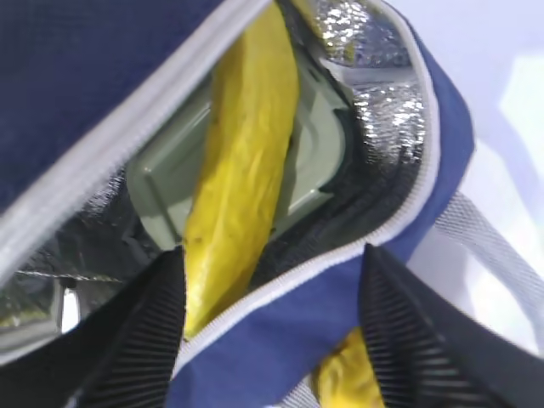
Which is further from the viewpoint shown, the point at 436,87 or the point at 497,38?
the point at 497,38

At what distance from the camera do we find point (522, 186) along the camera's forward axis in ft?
0.706

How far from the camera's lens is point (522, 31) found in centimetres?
21.7

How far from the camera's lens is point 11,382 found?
2.42 inches

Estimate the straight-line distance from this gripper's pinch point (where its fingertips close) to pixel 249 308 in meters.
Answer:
0.044

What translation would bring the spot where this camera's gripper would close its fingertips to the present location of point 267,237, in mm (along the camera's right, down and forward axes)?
(-2, -2, 78)

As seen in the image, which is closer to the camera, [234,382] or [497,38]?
[234,382]

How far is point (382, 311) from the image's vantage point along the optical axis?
99 mm

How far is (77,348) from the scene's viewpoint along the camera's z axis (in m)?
0.072

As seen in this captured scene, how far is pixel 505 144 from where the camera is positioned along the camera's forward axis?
8.69 inches

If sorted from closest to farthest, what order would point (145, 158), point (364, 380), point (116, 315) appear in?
point (116, 315), point (364, 380), point (145, 158)

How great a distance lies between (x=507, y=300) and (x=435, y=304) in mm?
157

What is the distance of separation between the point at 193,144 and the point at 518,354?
20.6 centimetres

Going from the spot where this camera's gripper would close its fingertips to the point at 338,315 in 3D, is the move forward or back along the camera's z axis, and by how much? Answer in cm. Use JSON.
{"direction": "forward", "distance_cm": 4.9}

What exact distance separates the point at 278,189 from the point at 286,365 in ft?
0.256

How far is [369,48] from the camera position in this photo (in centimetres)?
17.7

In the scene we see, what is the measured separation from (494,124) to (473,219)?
0.257 ft

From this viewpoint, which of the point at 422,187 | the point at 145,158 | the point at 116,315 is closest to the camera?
the point at 116,315

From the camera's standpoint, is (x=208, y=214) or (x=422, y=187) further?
(x=208, y=214)

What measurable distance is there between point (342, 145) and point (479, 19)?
0.111m

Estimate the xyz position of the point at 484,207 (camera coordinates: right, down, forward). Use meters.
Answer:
(0.112, 0.010, 0.224)

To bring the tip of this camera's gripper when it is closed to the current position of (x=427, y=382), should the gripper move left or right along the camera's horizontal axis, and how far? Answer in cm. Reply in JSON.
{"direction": "right", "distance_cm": 2.8}

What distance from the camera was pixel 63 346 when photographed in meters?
0.073

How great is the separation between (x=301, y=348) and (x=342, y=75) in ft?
0.399

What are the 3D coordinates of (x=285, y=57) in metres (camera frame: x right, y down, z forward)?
(0.005, -0.060, 0.191)

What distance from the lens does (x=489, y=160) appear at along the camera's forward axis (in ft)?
0.738

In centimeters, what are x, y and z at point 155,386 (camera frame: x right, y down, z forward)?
(-2.7, 4.5, 9.6)
